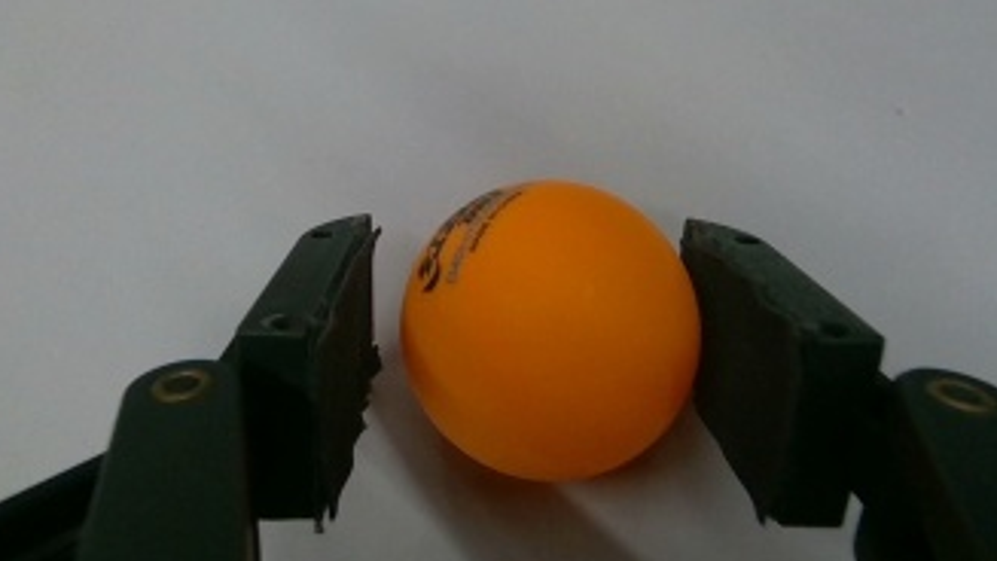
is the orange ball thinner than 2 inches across yes
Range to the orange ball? 2.6 inches
